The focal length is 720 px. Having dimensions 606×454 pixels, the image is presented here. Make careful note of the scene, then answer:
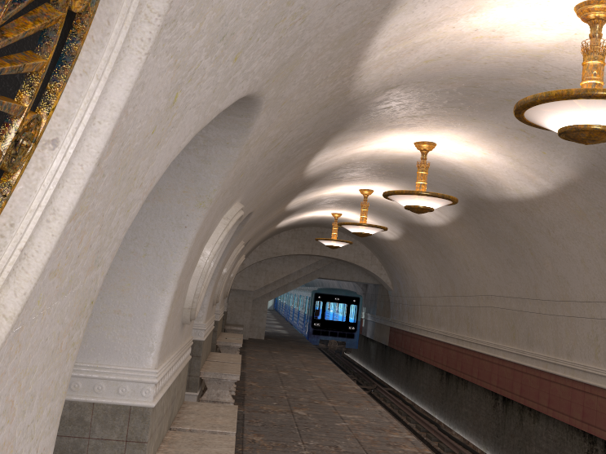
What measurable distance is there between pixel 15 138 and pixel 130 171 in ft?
3.36

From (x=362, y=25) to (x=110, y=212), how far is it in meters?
2.36

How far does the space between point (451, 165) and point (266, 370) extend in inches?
304

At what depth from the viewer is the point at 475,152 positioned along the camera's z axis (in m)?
9.57

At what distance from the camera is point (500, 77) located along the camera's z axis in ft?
21.5

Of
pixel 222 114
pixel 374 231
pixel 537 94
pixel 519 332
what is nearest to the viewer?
pixel 222 114

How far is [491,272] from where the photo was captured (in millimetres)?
13853

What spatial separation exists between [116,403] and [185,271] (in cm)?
105

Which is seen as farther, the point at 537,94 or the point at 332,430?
the point at 332,430

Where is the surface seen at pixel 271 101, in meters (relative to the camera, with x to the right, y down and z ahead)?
(-0.18, -0.71, 4.10)

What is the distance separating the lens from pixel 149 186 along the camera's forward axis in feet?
8.48

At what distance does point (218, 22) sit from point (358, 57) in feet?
9.18

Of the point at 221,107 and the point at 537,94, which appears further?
the point at 537,94

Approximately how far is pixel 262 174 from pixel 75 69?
18.4ft

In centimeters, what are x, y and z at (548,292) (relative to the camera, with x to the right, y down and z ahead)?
(395, 105, 1149)

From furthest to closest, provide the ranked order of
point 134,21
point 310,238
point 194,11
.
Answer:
point 310,238
point 194,11
point 134,21

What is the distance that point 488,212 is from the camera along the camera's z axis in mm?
11922

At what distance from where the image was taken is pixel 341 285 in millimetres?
36951

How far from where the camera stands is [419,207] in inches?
370

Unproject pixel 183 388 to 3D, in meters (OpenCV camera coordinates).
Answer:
(-1.29, 1.75, 7.89)

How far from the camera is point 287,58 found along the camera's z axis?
350cm

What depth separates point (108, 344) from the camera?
508cm

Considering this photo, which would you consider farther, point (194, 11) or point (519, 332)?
point (519, 332)
